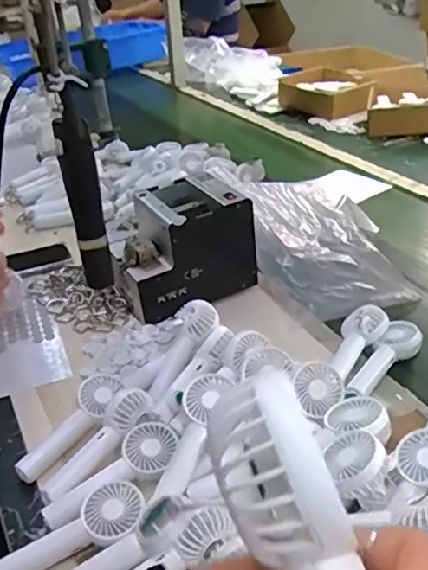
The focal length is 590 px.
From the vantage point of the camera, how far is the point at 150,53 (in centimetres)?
227.6

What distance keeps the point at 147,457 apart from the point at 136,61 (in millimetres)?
1995

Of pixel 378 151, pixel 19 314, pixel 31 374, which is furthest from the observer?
pixel 378 151

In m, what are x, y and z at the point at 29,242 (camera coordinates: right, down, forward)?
(-0.337, -0.077, 1.079)

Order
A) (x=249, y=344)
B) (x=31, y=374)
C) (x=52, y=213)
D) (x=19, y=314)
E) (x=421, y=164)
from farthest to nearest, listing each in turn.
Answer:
(x=421, y=164) → (x=52, y=213) → (x=19, y=314) → (x=31, y=374) → (x=249, y=344)

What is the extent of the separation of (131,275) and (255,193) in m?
0.259

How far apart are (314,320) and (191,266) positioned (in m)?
0.177

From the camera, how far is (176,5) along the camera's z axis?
188.6 cm

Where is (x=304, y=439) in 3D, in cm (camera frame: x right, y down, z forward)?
(2.5, 4.3, 16.1)

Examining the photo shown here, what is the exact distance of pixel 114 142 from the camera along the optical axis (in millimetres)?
1409

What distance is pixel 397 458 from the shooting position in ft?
1.684

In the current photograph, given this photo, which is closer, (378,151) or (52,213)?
(52,213)

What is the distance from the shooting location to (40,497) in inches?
22.40

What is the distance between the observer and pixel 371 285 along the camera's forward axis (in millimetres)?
813

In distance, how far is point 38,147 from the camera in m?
1.419

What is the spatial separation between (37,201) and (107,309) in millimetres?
448

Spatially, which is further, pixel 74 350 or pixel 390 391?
pixel 74 350

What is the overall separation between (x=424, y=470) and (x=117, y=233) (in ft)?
1.854

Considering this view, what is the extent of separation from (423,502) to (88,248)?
1.413 ft

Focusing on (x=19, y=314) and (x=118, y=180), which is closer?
(x=19, y=314)

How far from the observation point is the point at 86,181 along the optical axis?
0.647 m

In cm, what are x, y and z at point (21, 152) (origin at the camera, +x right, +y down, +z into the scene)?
(-46.6, -32.0, 143.1)

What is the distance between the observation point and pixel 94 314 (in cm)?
83.8
